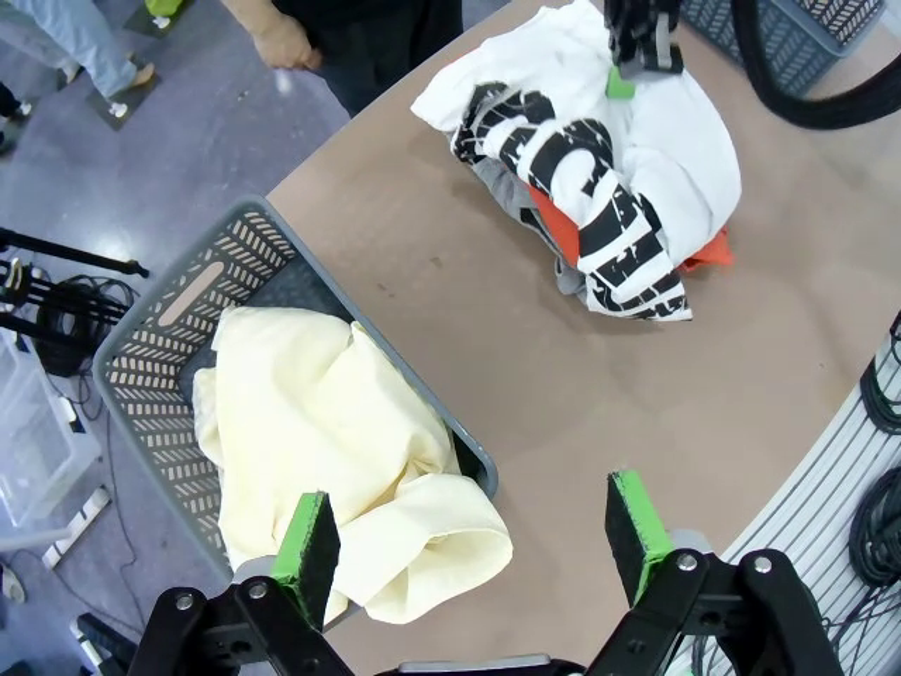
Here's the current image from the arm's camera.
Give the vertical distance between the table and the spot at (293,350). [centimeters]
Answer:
It's 9 centimeters up.
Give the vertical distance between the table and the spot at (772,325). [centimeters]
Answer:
It's 0 centimeters up.
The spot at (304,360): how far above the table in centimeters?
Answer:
Its height is 9 centimeters.
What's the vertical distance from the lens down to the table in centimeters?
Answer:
It's 47 centimeters up.
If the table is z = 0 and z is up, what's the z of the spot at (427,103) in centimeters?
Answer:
It's 8 centimeters up.
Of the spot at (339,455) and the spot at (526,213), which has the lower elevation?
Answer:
The spot at (526,213) is lower.
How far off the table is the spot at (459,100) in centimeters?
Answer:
It's 9 centimeters up.
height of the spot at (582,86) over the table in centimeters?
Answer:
It's 12 centimeters up.
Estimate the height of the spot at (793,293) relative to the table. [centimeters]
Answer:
Its height is 0 centimeters.
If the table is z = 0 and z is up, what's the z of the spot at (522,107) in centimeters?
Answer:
Its height is 12 centimeters.
